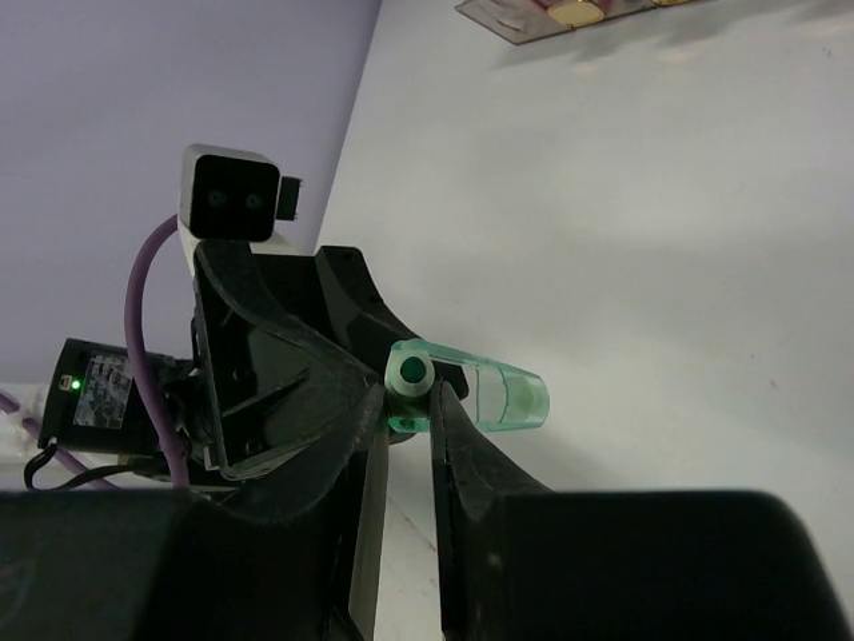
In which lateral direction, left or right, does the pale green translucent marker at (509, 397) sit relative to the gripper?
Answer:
Right.
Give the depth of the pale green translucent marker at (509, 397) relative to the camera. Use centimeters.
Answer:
17.6 cm.
